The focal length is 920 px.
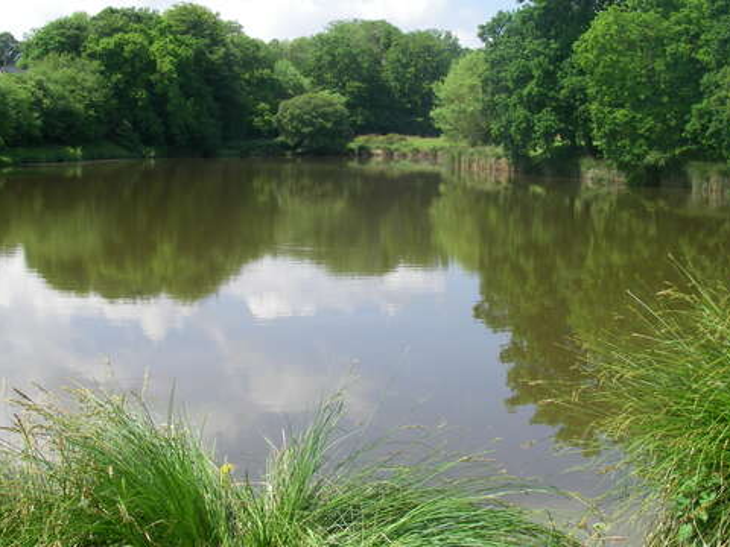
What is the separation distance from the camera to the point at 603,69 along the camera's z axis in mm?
32626

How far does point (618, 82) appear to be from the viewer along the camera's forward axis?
32.7 metres

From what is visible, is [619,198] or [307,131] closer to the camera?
[619,198]

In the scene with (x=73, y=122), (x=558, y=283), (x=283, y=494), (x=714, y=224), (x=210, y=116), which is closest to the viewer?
(x=283, y=494)

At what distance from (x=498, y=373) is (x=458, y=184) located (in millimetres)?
28787

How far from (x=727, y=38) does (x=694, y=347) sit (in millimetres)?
26674

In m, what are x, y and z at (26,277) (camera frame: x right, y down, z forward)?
(-4.73, 0.05, 13.04)

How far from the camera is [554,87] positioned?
123 ft

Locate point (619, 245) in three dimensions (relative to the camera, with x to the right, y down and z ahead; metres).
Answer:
(4.82, -0.53, 17.39)

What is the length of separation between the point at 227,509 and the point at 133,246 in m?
13.7

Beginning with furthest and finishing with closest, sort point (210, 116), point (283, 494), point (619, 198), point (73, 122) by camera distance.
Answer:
point (210, 116) > point (73, 122) > point (619, 198) > point (283, 494)

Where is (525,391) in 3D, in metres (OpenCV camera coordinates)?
(1.32, 0.97, 7.57)

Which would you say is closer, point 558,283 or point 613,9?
point 558,283

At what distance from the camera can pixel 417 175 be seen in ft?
140

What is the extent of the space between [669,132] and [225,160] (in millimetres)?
32845

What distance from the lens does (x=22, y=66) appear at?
57977 mm

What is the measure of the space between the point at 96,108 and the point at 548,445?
48911 millimetres

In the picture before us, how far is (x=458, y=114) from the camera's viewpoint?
49.0m

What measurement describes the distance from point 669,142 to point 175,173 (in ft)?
67.8

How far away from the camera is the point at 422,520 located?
10.1ft

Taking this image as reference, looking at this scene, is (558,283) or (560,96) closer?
(558,283)

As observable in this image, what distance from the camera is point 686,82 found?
31.6m

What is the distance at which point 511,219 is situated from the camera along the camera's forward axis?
22.5 meters
